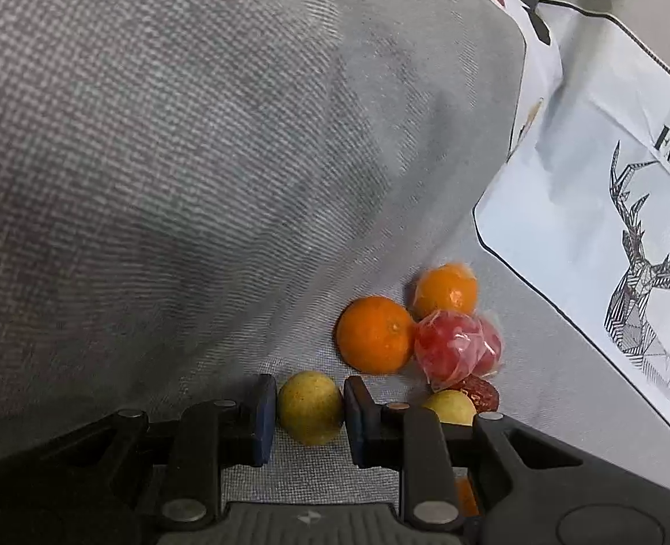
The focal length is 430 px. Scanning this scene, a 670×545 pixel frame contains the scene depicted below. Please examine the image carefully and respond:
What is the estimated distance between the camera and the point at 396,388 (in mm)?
201

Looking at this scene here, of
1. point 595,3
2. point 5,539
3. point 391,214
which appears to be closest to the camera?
point 5,539

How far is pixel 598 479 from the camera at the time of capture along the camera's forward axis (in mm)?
63

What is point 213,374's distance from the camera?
0.13m

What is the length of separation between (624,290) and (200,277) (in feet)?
1.28

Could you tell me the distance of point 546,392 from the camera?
0.778ft

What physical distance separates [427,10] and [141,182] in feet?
0.39

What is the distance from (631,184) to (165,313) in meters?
0.43

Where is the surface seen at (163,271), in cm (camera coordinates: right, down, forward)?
(-3.1, 0.0, 7.4)

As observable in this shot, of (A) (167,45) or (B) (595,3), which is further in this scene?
(B) (595,3)

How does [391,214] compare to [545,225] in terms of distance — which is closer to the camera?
[391,214]

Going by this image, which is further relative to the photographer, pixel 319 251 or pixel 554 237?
pixel 554 237

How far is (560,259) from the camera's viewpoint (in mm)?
339

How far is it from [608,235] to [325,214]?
1.182 ft

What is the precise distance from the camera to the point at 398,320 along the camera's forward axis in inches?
7.67

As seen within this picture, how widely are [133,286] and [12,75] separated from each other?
4.3cm

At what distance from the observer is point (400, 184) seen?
15.0 centimetres

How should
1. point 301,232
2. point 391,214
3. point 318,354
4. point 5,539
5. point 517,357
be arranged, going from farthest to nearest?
1. point 517,357
2. point 318,354
3. point 391,214
4. point 301,232
5. point 5,539

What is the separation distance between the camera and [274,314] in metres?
0.14

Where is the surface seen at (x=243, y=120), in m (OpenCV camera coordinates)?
(-0.016, -0.027, 0.071)

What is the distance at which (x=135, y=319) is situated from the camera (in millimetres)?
77

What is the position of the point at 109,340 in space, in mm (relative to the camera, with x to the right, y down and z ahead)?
(-44, 13, 74)

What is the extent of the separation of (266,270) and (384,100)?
0.06 meters
